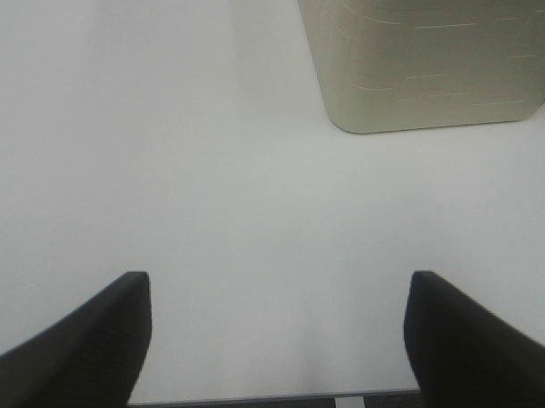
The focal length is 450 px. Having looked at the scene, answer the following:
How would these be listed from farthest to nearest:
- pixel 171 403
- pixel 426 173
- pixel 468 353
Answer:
pixel 426 173, pixel 171 403, pixel 468 353

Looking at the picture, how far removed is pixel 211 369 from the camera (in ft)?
1.02

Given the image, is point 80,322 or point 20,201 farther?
point 20,201

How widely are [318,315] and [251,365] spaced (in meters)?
0.06

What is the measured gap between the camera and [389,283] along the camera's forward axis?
34.5 centimetres

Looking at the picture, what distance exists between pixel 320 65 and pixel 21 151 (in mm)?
276

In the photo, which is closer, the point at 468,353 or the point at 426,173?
the point at 468,353

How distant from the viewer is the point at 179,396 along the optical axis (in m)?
0.30

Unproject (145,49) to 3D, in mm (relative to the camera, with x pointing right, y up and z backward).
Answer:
(-131, 159, -460)

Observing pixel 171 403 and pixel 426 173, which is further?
pixel 426 173

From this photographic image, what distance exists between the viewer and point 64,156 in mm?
392

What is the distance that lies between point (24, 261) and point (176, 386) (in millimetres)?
150

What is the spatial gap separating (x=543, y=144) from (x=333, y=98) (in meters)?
0.20

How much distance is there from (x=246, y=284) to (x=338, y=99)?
0.18 meters

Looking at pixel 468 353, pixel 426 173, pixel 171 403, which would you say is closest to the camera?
pixel 468 353

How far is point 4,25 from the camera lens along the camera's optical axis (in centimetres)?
47.0

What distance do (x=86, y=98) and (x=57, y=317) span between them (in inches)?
8.19

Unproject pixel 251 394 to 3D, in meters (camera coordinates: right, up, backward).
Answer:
(-0.014, -0.126, -0.304)

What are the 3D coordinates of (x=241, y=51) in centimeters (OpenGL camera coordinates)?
(-3.2, 15.9, -46.5)

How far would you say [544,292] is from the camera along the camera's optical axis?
344mm

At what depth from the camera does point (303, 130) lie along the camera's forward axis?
0.42 metres

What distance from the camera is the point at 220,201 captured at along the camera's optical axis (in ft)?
1.23

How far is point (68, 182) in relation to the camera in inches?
14.93
